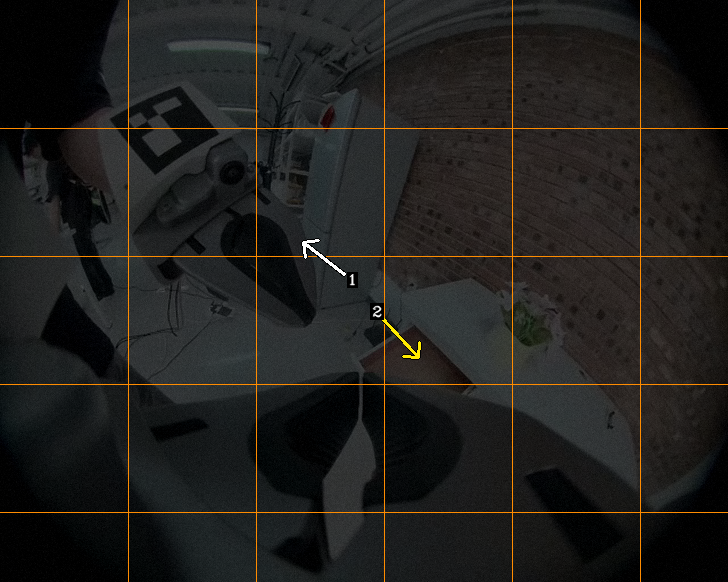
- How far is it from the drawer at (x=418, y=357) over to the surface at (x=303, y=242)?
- I'd say 65.0 centimetres.
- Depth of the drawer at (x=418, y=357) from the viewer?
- Around 64.0 centimetres.
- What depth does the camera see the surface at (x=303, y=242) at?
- 14.2 centimetres or so.
